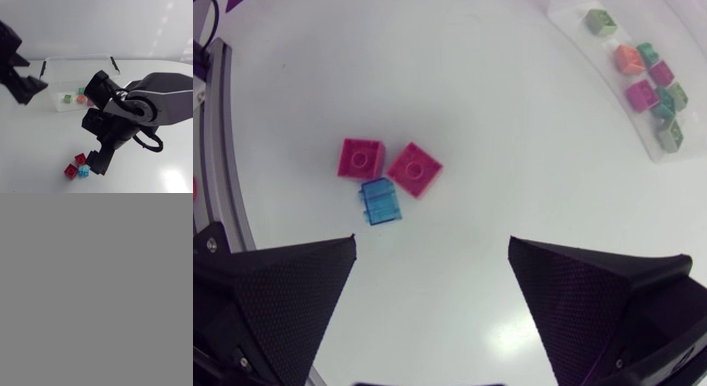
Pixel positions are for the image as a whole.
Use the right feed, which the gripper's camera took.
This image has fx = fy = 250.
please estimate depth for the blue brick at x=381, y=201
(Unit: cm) 17.3
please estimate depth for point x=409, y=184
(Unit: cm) 18.5
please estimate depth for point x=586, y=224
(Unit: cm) 20.5
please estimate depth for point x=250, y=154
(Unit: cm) 20.1
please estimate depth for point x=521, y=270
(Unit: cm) 9.7
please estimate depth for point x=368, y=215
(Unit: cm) 17.0
